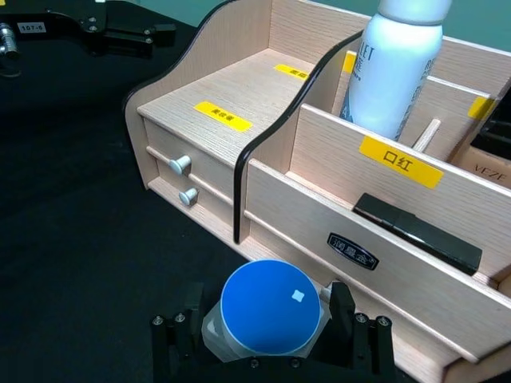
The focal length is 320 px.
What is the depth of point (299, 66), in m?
0.31
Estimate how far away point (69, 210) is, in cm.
27.4
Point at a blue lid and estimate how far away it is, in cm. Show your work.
Position in the image: (270, 309)
Edge pixels: (220, 307), (319, 307)
Size in the image = 319 - 220 = 99 px
True size ≈ 5.2 cm
Depth = focal length × true size / size in the image = 320 × 5.2 / 99 = 16.8 cm
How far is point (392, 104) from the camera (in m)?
0.19
